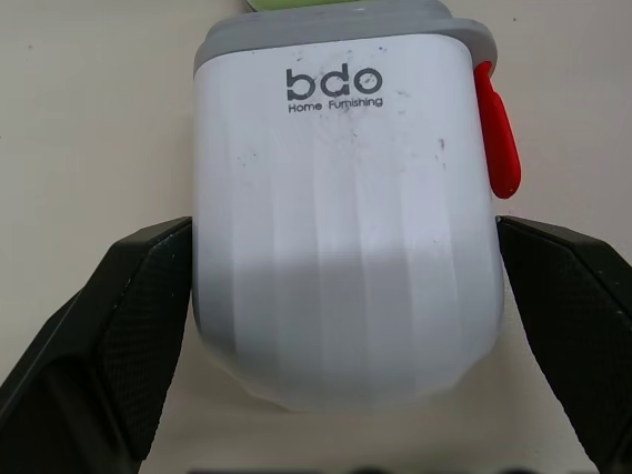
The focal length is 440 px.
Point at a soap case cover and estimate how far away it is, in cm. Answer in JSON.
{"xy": [348, 231], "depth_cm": 7.8}
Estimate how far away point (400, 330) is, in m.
0.074
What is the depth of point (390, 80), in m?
0.088
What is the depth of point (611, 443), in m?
0.064
